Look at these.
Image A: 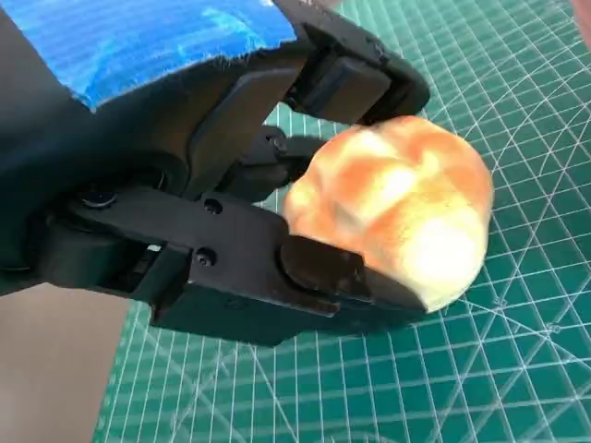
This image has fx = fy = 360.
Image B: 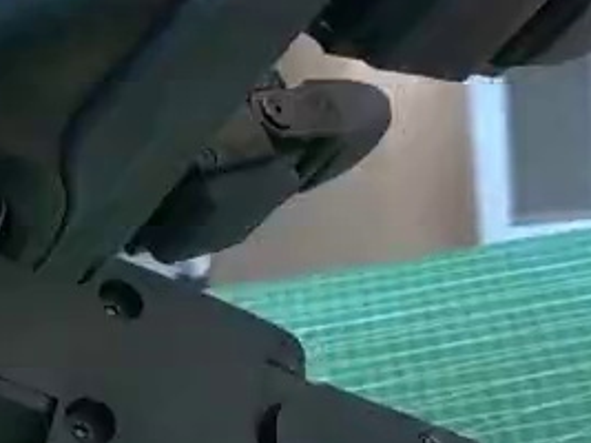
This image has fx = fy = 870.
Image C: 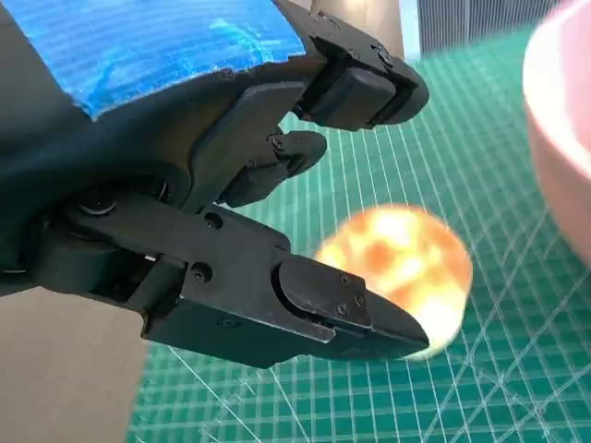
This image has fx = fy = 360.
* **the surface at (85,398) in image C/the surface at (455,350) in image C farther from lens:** The surface at (85,398) in image C.
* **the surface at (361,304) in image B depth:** 43 centimetres.
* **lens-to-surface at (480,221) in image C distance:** 21 centimetres.
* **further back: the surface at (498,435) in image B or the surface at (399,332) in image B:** The surface at (399,332) in image B.
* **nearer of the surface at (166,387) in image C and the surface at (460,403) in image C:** The surface at (460,403) in image C.
